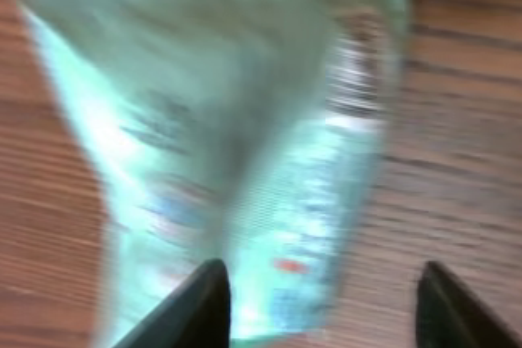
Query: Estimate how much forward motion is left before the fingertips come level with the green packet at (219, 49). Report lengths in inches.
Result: 2.1 in from the fingertips.
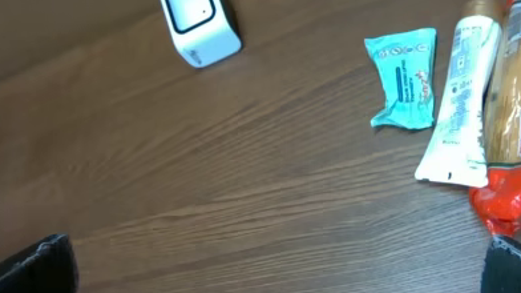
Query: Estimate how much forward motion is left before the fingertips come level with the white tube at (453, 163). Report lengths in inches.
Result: 11.6 in from the fingertips.
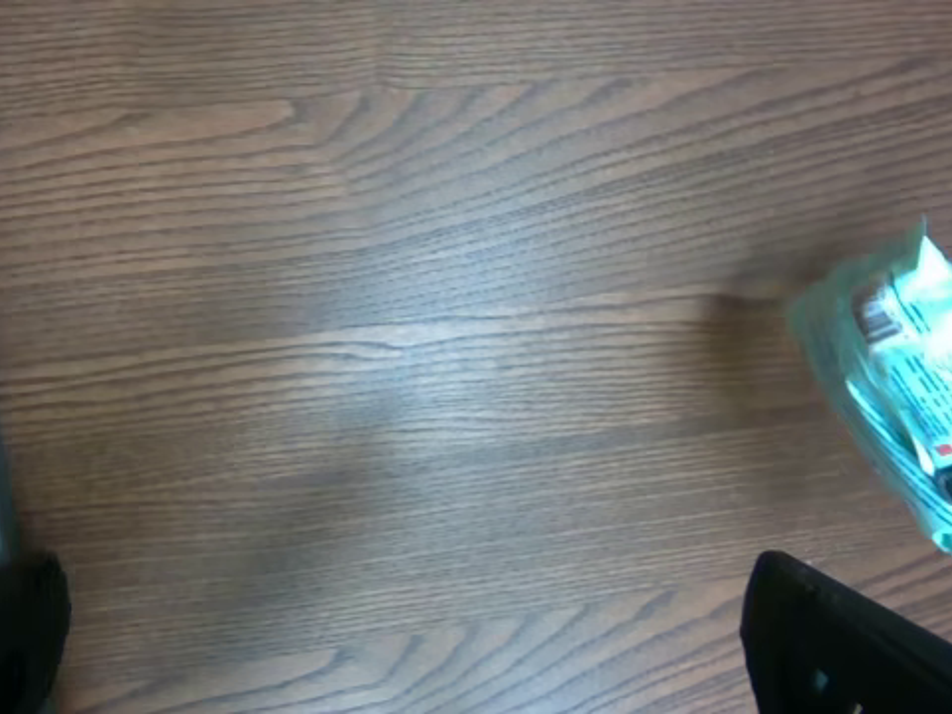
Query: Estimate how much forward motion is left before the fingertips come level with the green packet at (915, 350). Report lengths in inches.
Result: 6.2 in from the fingertips.
